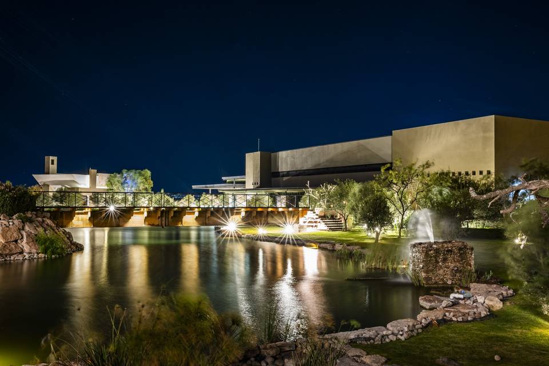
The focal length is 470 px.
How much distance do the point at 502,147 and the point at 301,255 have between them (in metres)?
24.3

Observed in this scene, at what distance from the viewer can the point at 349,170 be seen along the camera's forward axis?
5709 centimetres

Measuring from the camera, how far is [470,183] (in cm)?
3478

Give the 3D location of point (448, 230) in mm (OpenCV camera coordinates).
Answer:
(10516, 2859, 28188)

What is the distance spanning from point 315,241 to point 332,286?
50.3ft

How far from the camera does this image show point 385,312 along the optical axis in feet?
40.3

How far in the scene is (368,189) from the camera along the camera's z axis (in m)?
33.5

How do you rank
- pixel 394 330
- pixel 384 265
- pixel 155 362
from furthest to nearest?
pixel 384 265, pixel 394 330, pixel 155 362

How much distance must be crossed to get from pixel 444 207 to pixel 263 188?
134ft

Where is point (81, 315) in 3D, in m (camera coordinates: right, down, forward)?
(-5.08, 3.50, 12.23)

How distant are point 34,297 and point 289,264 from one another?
11.2 meters

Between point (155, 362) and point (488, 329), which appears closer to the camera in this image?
point (155, 362)

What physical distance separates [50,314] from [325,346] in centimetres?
860

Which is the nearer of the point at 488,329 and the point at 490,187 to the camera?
the point at 488,329

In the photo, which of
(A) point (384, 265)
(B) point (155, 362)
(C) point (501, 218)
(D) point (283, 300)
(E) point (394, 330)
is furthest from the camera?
(C) point (501, 218)

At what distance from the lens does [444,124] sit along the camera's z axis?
1759 inches

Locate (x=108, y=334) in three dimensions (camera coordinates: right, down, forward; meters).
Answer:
(-3.68, 3.36, 10.34)

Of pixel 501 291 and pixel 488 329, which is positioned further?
pixel 501 291

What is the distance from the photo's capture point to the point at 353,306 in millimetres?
12984

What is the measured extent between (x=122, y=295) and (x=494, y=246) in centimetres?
1967

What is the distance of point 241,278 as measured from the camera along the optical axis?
18.7 metres

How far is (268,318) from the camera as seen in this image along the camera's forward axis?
35.5ft

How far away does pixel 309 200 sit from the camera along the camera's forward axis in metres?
50.4
